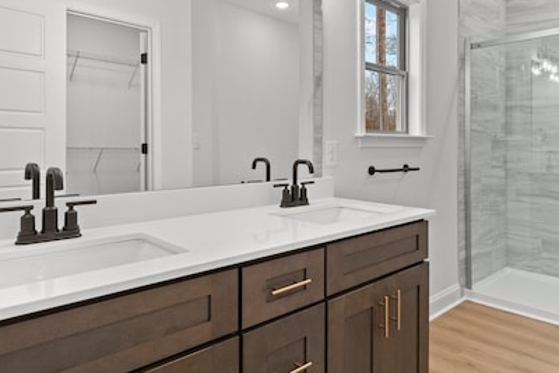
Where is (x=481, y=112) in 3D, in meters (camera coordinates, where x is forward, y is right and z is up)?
(3.08, 1.49, 0.55)

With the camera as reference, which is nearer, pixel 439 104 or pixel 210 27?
pixel 210 27

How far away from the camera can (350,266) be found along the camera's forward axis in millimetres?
1345

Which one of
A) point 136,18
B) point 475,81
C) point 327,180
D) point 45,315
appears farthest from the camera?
point 475,81

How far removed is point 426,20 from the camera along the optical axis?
8.56ft

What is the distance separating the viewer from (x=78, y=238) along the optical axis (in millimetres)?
1223

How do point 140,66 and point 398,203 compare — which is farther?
point 398,203

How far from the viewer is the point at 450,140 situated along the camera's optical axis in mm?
2898

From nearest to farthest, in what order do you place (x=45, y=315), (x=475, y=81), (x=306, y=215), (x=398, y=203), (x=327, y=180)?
(x=45, y=315) → (x=306, y=215) → (x=327, y=180) → (x=398, y=203) → (x=475, y=81)

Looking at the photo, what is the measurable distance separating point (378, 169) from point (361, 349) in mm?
1177

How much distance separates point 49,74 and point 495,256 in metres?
3.21

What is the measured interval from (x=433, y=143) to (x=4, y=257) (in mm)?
2375

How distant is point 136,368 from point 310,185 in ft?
4.10

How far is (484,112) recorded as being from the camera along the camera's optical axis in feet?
10.1

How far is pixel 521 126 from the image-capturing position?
10.2 ft

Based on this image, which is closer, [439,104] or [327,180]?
[327,180]

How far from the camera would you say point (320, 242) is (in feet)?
4.05

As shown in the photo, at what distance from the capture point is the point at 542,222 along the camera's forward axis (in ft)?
10.3

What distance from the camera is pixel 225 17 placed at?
1.69m

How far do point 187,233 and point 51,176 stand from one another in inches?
15.0

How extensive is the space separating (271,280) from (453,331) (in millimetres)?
1925

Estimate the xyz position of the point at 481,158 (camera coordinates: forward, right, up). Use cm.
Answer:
(315, 151, 21)

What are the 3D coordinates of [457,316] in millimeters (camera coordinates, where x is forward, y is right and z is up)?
(2824, 1153, -829)
